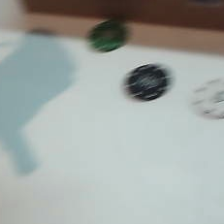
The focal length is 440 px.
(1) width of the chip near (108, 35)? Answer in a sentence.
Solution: I'd say 37 mm.
